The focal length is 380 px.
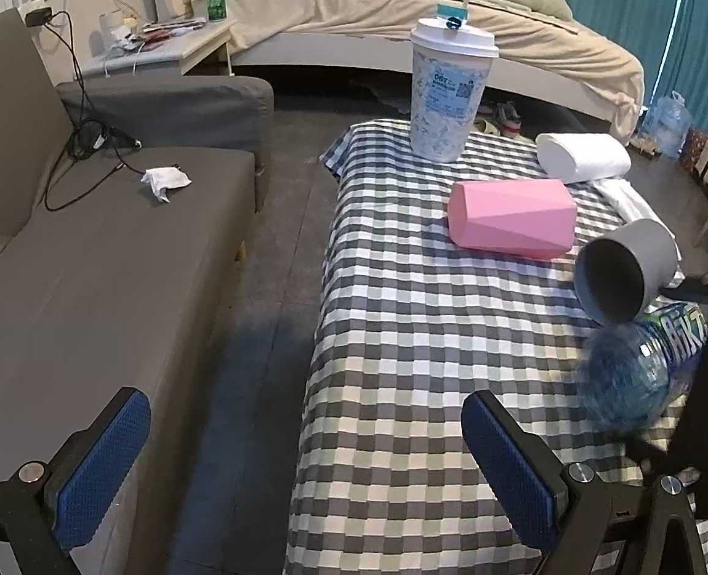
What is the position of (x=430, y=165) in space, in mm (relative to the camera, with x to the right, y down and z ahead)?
(82, -126, 376)

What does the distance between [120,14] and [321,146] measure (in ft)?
2.806

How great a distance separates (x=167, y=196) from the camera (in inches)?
24.43

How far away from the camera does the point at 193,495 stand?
1.894 feet

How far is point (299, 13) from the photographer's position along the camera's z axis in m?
1.147

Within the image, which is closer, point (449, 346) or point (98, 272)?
point (449, 346)

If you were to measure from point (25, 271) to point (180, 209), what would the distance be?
317 millimetres

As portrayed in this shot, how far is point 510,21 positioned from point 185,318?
4.975ft

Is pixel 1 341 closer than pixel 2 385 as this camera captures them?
No

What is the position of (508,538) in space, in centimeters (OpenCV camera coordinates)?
(8.8, 13.4, 16.0)

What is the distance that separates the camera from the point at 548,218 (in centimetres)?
26.0

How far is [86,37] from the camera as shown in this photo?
763mm

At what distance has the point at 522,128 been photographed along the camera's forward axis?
158.3 cm

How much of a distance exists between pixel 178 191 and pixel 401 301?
0.552 meters

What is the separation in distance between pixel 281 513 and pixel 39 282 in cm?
58.9

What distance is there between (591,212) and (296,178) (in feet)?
3.185

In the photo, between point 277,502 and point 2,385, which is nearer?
point 2,385

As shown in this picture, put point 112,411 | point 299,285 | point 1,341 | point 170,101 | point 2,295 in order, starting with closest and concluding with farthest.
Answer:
point 112,411 < point 1,341 < point 2,295 < point 170,101 < point 299,285

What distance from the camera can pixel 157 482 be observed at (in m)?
0.406

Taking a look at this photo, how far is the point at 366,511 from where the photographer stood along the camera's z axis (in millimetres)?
167

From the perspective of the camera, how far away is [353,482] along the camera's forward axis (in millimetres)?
177

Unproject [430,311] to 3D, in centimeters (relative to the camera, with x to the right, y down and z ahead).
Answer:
(5.2, 1.6, 25.4)

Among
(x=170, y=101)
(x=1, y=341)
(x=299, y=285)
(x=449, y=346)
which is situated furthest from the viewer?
(x=299, y=285)
